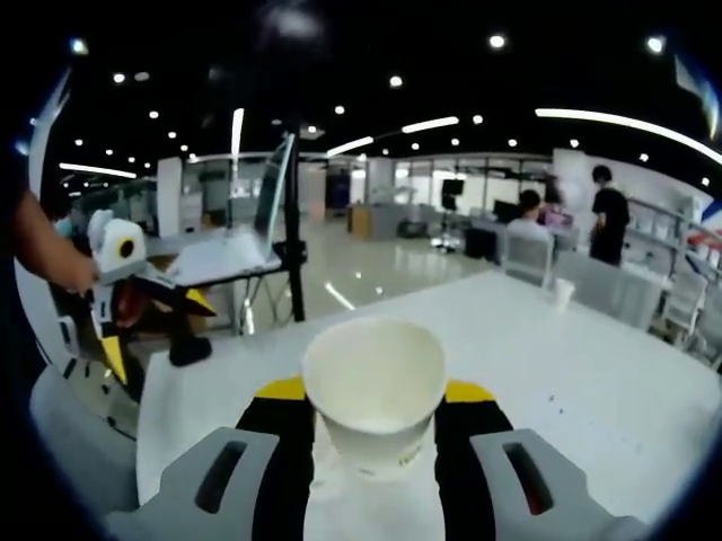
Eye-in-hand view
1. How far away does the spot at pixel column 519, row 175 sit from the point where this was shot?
4323 millimeters
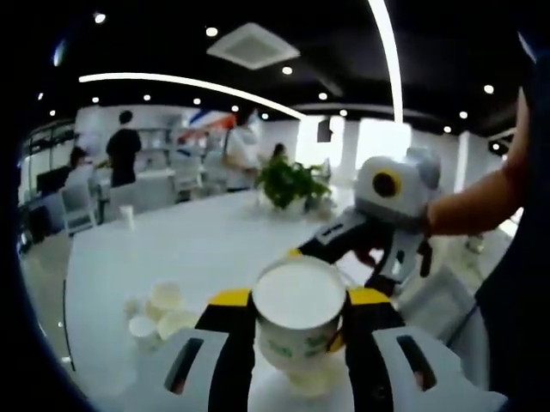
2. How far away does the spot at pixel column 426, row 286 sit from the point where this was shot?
387 millimeters
